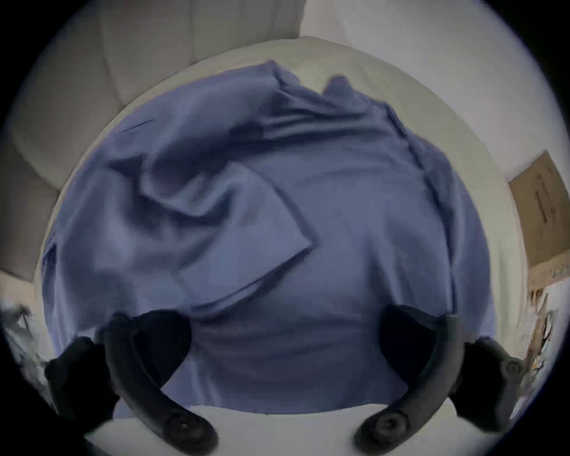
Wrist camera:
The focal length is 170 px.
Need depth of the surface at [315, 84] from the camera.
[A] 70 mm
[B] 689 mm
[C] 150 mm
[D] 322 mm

[C]

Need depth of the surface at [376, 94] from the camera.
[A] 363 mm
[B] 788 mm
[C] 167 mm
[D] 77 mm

[C]

